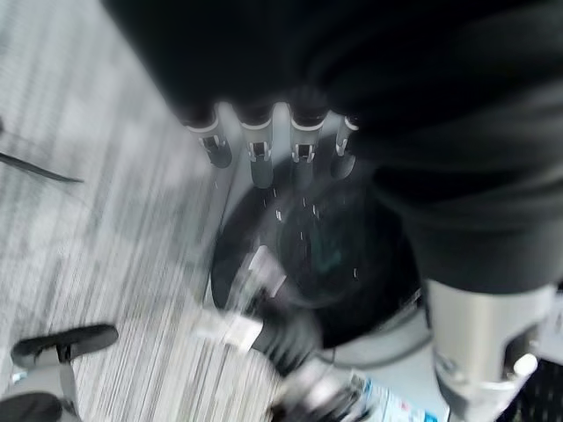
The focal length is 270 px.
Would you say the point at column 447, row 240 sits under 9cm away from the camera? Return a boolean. true
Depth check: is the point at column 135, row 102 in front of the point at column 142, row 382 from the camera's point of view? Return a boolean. true
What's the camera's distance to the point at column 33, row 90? 48.5cm
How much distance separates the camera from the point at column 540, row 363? 33.5cm
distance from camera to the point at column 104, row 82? 55.3cm
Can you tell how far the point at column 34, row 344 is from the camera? 53.5cm
